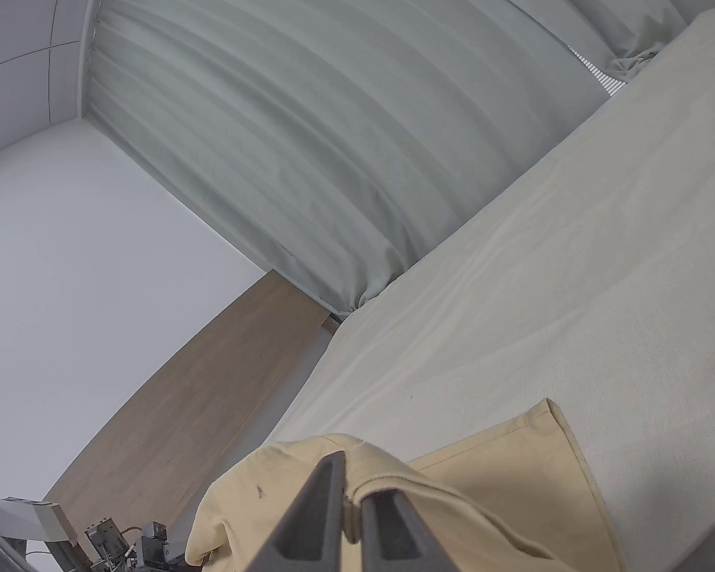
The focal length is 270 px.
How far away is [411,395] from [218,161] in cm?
133.8

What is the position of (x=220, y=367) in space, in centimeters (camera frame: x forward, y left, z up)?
(97.2, 55.0, -32.0)

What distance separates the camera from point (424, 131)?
817mm

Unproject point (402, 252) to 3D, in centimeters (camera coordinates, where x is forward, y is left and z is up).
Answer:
(108.7, -18.3, 13.6)

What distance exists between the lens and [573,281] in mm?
261

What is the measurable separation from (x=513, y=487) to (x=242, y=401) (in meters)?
1.02

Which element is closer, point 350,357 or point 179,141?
point 350,357

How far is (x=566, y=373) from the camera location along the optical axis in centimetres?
19.0

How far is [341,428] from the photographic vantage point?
469 mm

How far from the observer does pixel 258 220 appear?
49.96 inches

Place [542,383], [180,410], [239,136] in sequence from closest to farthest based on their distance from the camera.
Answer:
[542,383] → [180,410] → [239,136]

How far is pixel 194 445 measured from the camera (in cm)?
75.0

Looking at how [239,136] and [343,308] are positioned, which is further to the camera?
[343,308]

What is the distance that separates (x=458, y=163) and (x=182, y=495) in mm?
1437

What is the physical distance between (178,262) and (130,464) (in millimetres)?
916

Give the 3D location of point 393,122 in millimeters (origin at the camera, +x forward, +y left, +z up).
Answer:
(834, -121, 545)

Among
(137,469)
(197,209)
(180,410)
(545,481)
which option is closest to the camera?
(545,481)

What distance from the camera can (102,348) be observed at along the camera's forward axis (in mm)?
779

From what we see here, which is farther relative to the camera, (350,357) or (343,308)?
(343,308)

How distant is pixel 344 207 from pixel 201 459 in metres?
1.08

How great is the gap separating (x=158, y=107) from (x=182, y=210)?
59.2cm

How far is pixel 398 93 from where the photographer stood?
0.77m

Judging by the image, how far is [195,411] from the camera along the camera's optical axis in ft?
2.71
